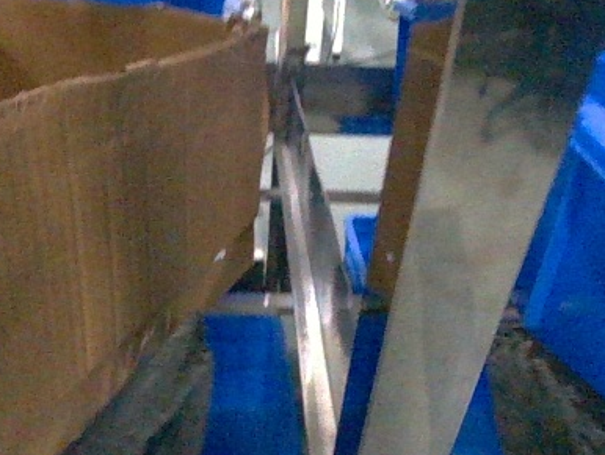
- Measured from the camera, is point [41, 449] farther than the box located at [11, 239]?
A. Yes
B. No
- A
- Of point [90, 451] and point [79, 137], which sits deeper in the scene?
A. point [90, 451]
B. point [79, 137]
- B
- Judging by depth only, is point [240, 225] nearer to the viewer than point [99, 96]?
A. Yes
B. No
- B
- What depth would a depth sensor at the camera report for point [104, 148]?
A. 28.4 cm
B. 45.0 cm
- A
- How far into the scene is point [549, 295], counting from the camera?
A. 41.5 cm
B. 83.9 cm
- A
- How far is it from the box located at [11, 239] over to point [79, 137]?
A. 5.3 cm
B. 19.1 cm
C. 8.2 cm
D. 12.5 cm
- A
